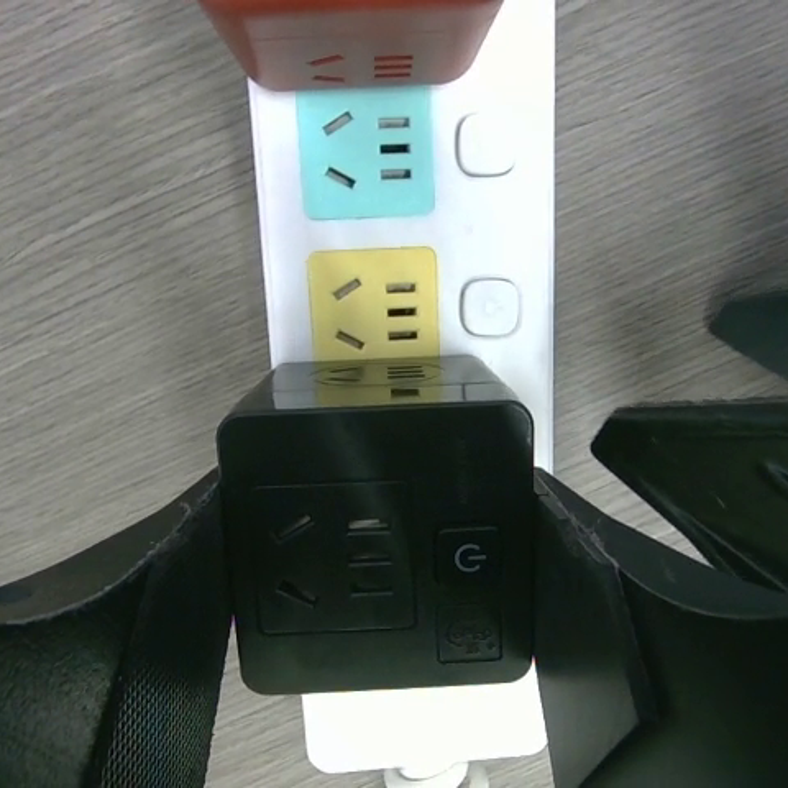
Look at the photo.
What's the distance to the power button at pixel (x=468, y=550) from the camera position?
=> About 125 mm
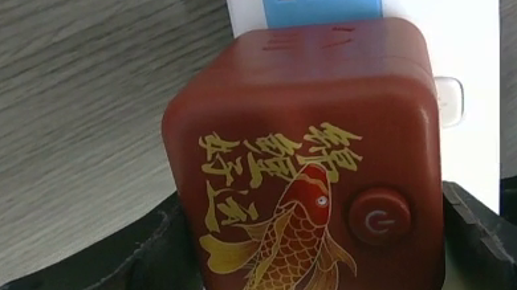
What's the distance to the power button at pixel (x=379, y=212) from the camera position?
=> About 105 mm
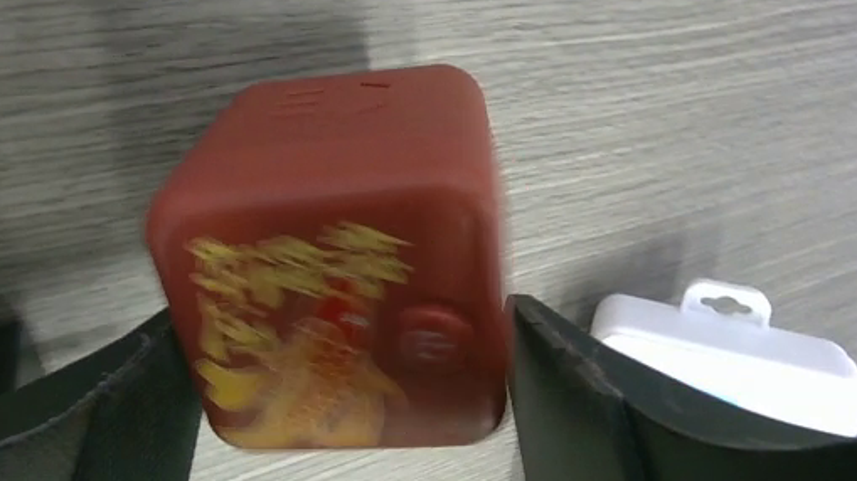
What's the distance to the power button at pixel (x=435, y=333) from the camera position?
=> About 107 mm
